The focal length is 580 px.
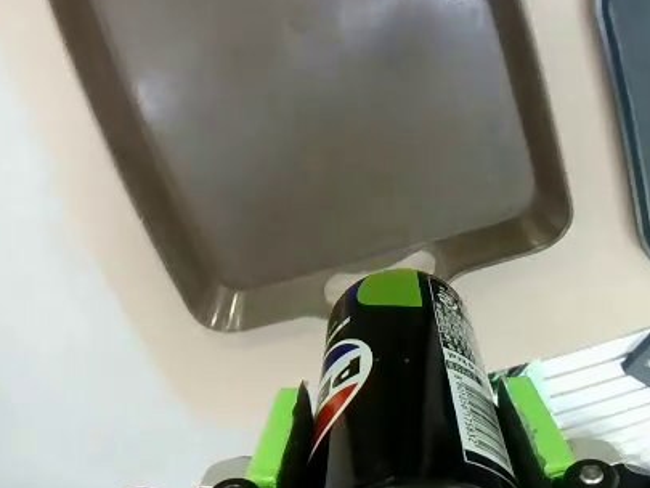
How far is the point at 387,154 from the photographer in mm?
380

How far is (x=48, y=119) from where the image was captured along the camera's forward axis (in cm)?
40.3

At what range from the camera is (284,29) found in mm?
351

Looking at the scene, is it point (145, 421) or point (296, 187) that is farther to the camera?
point (145, 421)

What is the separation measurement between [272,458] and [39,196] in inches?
15.85

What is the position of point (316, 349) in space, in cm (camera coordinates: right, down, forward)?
(-0.8, 8.5, 46.6)

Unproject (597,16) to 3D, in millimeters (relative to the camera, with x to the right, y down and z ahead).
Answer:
(165, -144, 313)

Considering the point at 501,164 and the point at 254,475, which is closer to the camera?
the point at 254,475

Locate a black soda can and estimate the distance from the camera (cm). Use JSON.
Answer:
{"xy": [400, 392], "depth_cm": 12.4}

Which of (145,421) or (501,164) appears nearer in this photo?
(501,164)

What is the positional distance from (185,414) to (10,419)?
0.24 metres

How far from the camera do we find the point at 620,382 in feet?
2.03

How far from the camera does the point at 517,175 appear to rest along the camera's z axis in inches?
14.74

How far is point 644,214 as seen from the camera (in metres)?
0.37

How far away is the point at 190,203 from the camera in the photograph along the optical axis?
41.8 cm

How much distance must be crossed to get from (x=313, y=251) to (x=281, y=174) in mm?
63

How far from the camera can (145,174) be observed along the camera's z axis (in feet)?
1.32

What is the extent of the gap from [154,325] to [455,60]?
32.0cm
